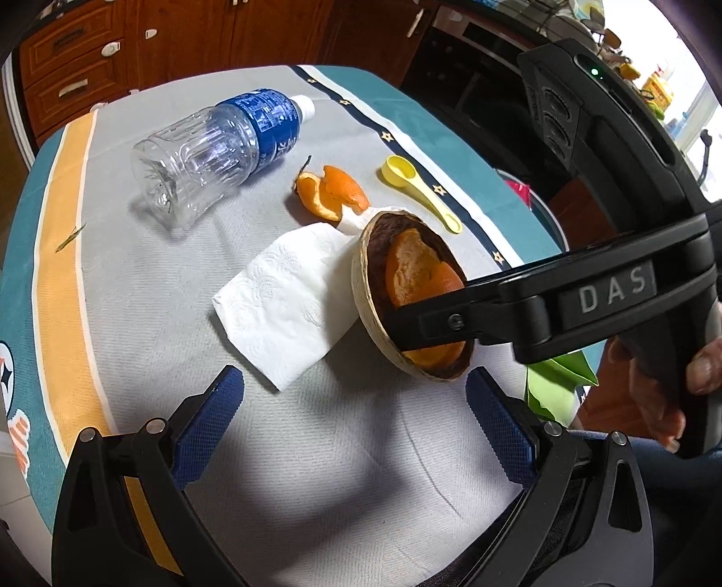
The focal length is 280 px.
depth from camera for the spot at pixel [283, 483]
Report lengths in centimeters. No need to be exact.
about 11 cm
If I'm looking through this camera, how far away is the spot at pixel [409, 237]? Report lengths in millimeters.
about 152 mm
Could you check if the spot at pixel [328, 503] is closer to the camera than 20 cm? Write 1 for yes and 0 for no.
1
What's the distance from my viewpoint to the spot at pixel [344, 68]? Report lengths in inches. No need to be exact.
about 15 in
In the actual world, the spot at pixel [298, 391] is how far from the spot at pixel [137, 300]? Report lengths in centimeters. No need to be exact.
about 11 cm
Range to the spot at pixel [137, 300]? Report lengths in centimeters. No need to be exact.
about 13 cm
